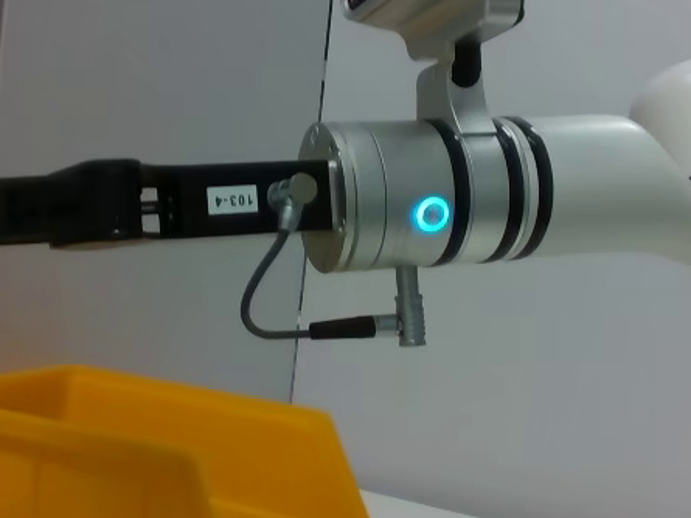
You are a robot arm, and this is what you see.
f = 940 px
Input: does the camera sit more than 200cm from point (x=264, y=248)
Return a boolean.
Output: false
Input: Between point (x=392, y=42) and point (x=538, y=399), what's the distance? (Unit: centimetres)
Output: about 34.2cm
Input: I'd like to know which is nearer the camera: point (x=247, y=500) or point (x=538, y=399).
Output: point (x=247, y=500)
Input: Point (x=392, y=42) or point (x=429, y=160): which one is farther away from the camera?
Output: point (x=392, y=42)
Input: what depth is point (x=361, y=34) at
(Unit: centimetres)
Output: about 87.4cm
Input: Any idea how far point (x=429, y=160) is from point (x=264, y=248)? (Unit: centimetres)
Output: about 46.7cm
